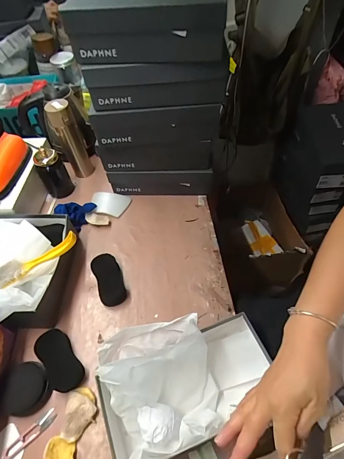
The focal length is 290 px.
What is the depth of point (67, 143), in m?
0.85
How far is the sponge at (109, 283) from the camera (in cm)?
71.7
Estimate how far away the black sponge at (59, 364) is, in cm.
60.5
